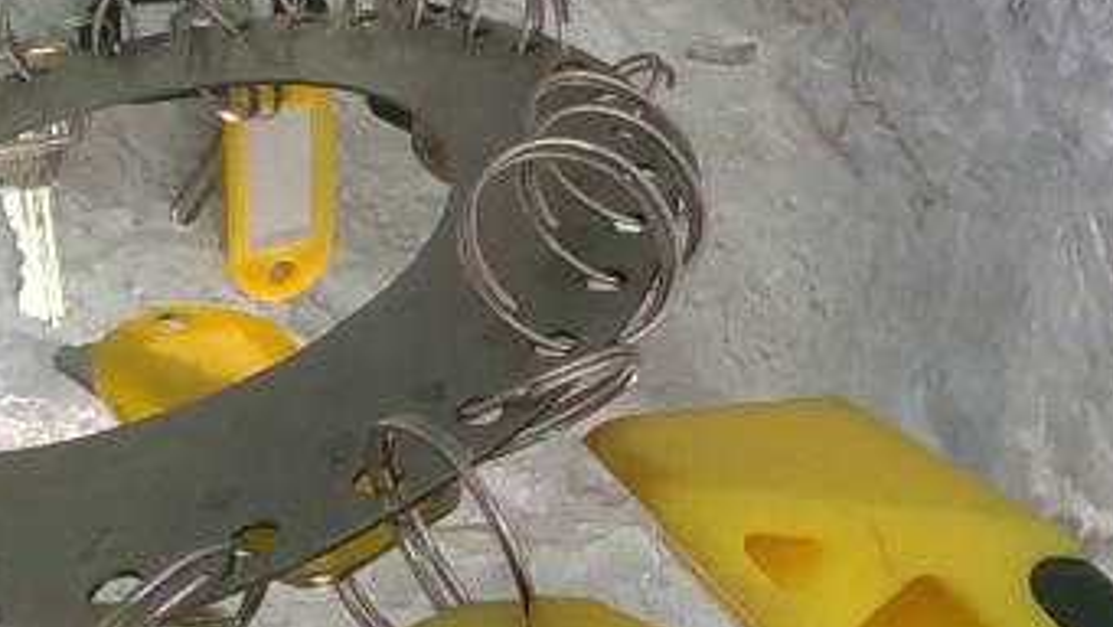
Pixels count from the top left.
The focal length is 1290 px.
From the image, the width of the yellow tag seen at (275,155) is estimated at 2.2 centimetres.
